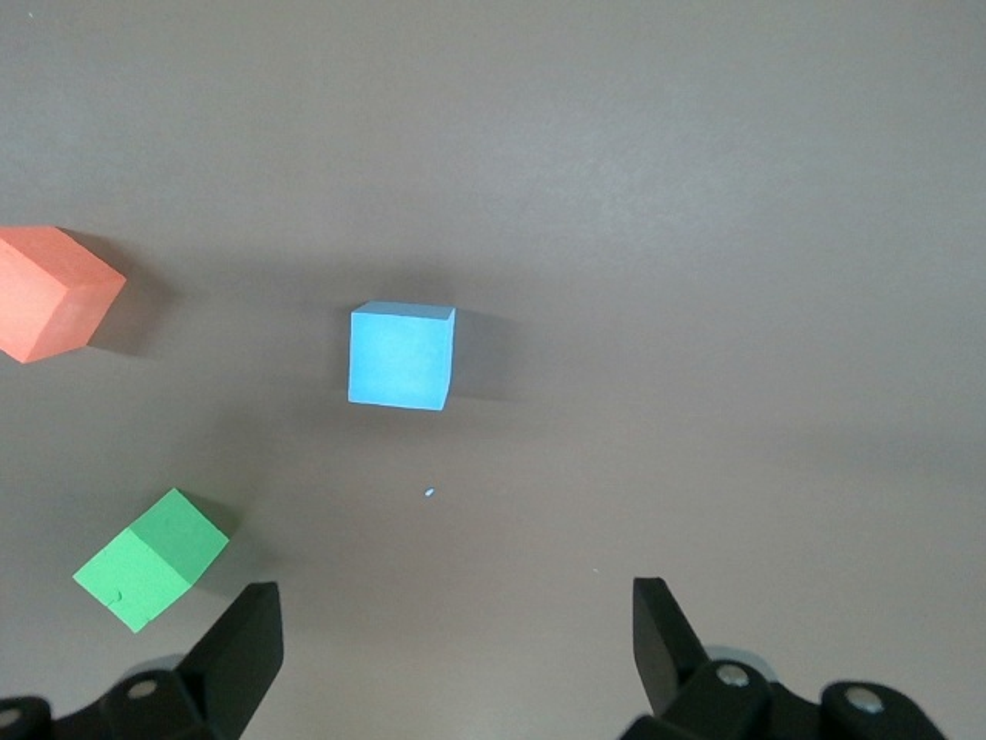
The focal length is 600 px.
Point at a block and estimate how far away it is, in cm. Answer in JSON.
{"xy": [59, 289], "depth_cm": 36.3}
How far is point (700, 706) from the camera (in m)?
0.096
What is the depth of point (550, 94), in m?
0.388
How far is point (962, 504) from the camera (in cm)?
45.5
